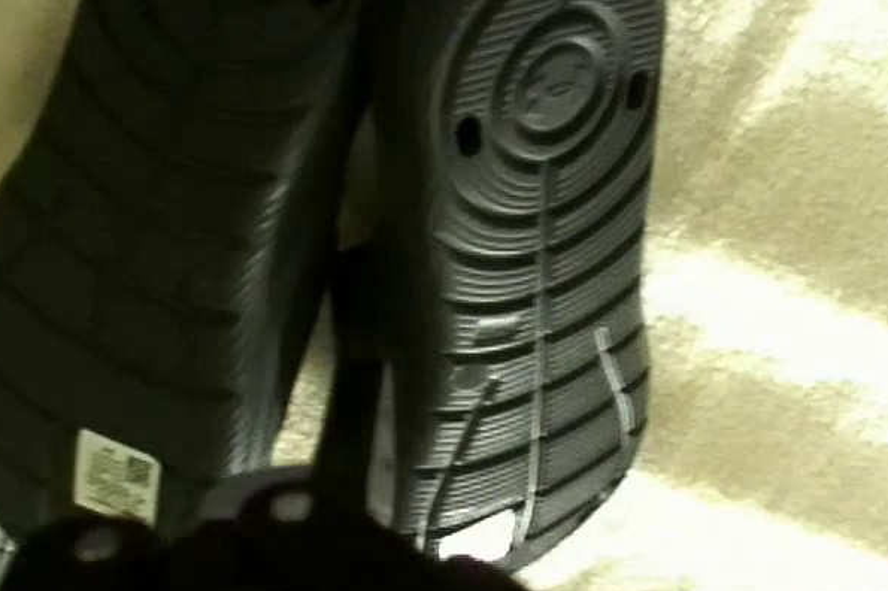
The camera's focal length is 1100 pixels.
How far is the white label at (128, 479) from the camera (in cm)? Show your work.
Real size ≈ 2.7 cm
Endpoints: (75, 468), (158, 486)
Size in the image = sqrt((158 - 75)^2 + (486 - 468)^2) = 85 px
Distance = focal length * real size / size in the image = 1100 * 2.7 / 85 = 34.9 cm
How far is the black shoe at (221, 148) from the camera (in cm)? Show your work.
Real size ≈ 8.5 cm
Endpoints: (50, 94), (339, 185)
Size in the image = sqrt((339 - 50)^2 + (185 - 94)^2) = 303 px
Distance = focal length * real size / size in the image = 1100 * 8.5 / 303 = 30.9 cm
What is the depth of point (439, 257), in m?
0.297
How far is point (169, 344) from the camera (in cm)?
31.3
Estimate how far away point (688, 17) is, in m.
0.344
